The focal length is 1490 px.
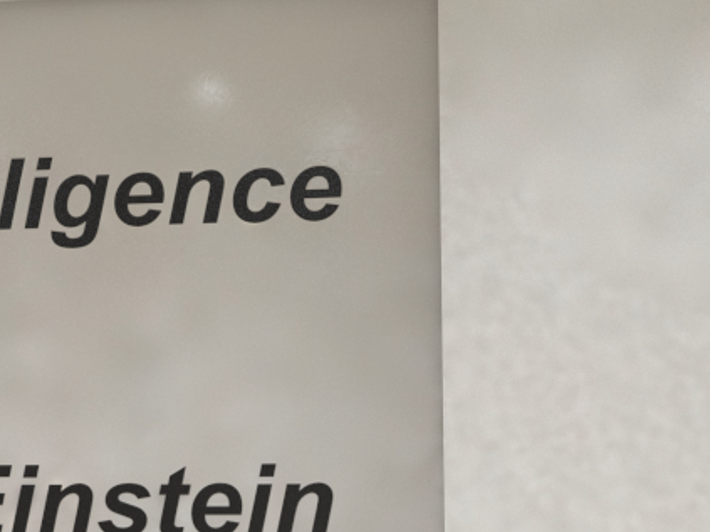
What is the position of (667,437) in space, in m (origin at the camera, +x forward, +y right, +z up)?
(4.94, 1.02, -0.56)

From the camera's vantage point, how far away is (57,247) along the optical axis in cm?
604

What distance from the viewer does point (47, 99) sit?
20.1 feet

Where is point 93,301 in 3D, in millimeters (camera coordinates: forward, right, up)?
(6007, -1065, -142)

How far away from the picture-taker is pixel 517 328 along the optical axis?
5018 millimetres

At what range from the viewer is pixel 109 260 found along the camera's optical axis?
6.02 m

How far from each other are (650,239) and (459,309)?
663 millimetres

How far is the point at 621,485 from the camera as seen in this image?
4.93 metres

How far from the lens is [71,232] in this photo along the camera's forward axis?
604 cm

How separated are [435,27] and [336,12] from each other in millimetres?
399

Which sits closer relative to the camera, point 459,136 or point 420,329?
point 459,136

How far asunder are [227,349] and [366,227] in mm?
738

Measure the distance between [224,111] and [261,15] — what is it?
1.35 ft

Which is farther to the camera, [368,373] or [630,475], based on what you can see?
[368,373]

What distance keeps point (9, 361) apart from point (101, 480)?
62cm

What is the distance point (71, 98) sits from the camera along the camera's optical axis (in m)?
6.11

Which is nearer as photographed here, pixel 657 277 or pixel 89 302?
pixel 657 277

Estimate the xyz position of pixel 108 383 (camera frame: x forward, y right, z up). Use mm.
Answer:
(5964, -999, -474)

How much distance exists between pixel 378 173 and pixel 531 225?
107 centimetres

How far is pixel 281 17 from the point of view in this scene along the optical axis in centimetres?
608

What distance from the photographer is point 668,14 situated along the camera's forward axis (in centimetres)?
509
